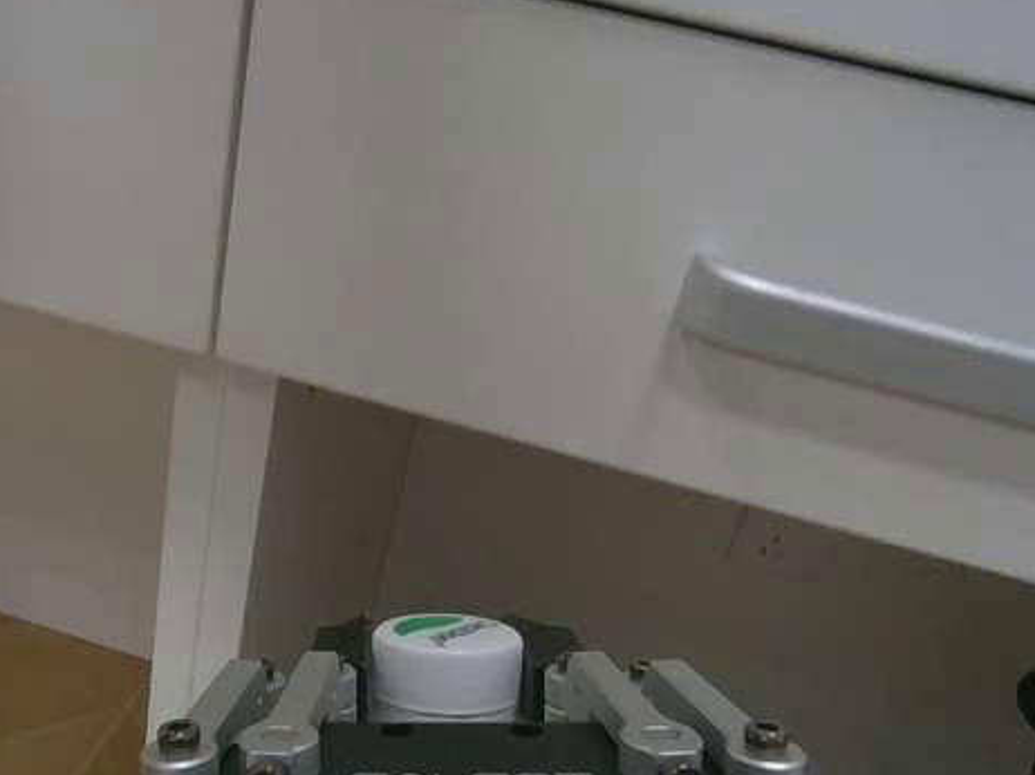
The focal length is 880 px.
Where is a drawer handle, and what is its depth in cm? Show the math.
Pixel: (733, 310)
Endpoints: (896, 391), (916, 319)
Apparent span = √((916 − 896)² + (391 − 319)²) = 75 px
Real span ≈ 1.8 cm
Distance = focal length × real span ÷ apparent span = 880 × 1.8 ÷ 75 = 21.1 cm
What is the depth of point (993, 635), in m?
0.761
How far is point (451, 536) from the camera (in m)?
0.834
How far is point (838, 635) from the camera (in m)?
0.790
